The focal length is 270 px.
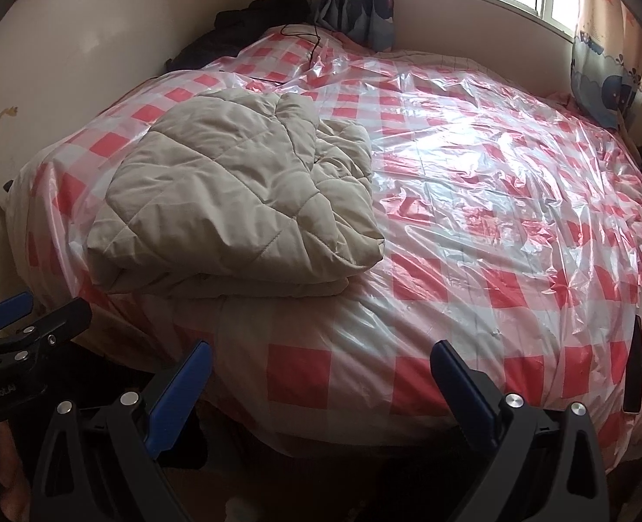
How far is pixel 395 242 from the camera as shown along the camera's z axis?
0.953ft

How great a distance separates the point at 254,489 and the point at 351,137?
2.410ft

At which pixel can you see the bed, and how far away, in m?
(472,226), 0.314 m

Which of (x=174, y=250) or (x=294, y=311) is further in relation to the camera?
(x=294, y=311)

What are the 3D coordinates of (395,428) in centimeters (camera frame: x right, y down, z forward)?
(6.9, 15.4, 20.5)

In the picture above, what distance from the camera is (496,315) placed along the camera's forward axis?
8.93 inches

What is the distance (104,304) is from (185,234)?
21.7cm

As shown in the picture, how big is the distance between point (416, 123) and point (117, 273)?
23.71 inches

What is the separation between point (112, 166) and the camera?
0.30 metres

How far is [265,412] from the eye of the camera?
0.23 meters

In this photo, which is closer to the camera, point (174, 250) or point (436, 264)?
point (174, 250)

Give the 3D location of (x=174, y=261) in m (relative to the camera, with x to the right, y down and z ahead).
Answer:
(-0.107, 0.000, 0.177)

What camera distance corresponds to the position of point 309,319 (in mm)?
233

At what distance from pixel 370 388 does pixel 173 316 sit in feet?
0.66

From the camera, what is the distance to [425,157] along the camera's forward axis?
415 millimetres

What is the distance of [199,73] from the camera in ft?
1.73

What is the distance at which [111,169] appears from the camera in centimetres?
30.3

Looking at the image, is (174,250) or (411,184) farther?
(411,184)
